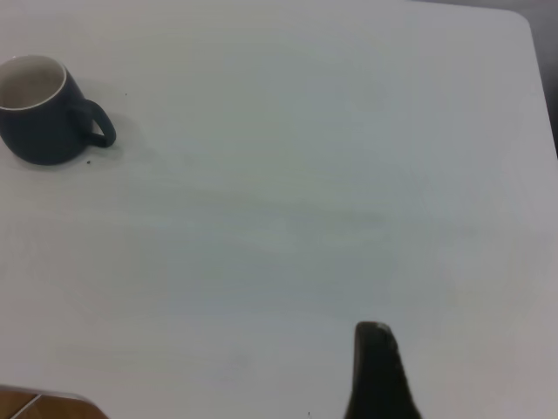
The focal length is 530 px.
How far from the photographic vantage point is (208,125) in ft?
1.924

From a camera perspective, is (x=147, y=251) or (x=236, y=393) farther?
(x=147, y=251)

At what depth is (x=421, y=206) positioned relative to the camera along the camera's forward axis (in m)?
0.535

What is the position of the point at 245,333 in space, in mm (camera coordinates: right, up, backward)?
(-25, -105, -467)

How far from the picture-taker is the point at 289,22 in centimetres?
67.2

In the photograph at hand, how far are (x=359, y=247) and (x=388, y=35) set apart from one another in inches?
11.83

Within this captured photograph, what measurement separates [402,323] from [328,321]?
0.066 meters

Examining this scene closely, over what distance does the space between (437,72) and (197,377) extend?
436mm

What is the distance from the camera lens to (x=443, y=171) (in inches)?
21.94

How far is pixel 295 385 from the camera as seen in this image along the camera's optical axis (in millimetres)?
445

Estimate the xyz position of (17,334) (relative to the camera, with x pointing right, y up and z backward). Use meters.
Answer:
(-0.224, -0.105, -0.467)

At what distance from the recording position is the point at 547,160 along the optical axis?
566 millimetres

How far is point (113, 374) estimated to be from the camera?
0.449 m

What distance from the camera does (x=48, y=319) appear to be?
18.65 inches

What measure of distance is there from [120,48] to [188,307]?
34.7 centimetres

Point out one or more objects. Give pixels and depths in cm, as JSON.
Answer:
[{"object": "grey cup", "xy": [35, 118], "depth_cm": 50.2}]

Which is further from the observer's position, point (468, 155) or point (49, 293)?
point (468, 155)
